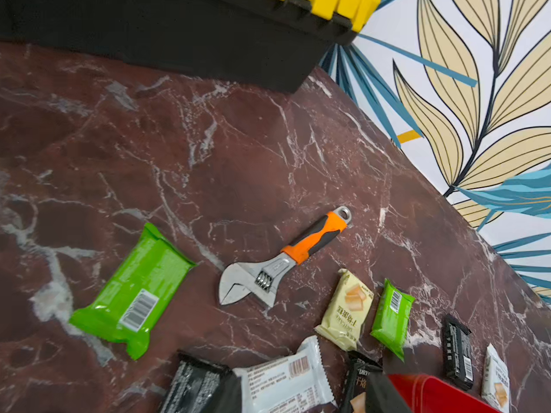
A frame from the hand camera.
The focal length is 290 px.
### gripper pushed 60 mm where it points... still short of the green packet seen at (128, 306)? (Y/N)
Y

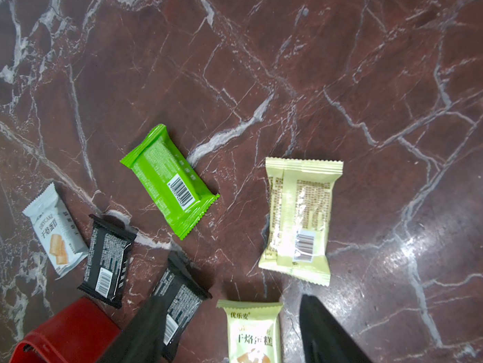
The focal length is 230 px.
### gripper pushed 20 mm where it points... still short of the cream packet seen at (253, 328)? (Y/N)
Y

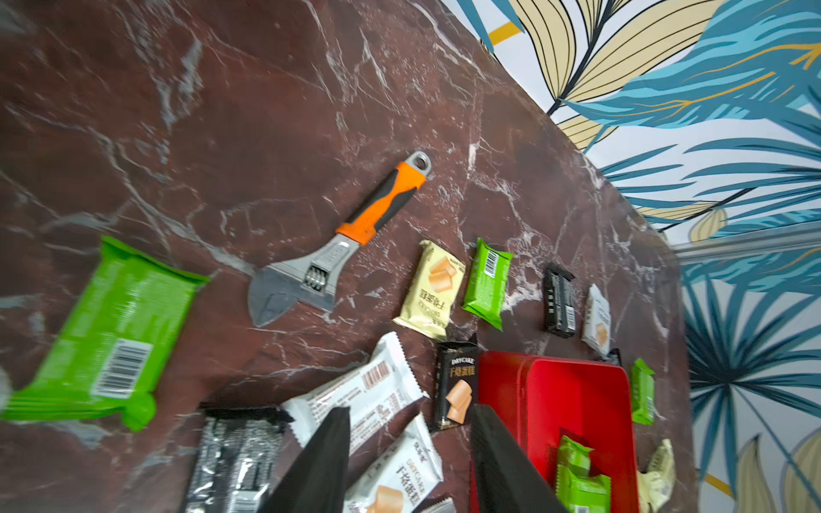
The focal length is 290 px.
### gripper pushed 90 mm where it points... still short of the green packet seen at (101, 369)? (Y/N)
N

